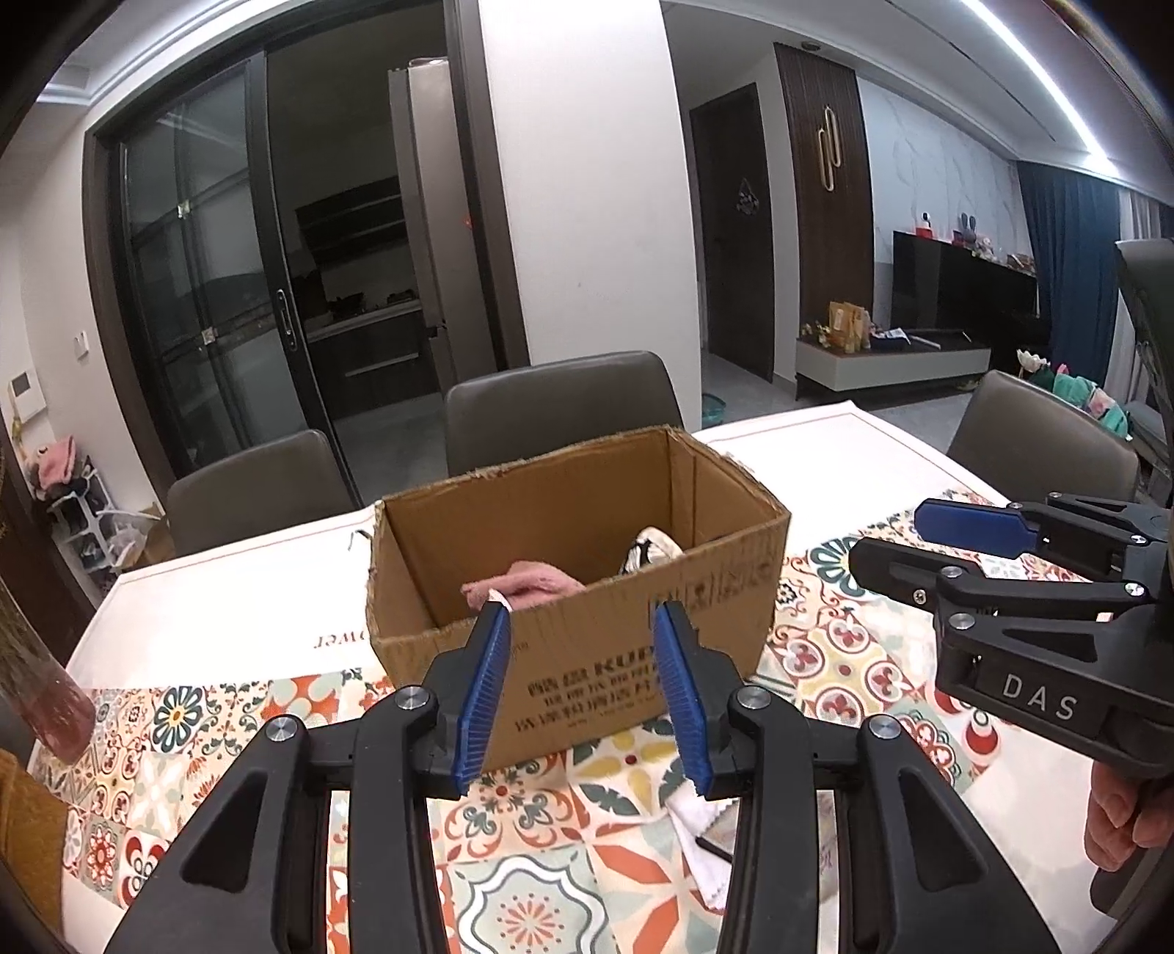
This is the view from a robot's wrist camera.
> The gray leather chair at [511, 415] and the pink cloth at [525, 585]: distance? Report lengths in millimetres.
411 millimetres
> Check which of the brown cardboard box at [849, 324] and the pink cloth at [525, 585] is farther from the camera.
The brown cardboard box
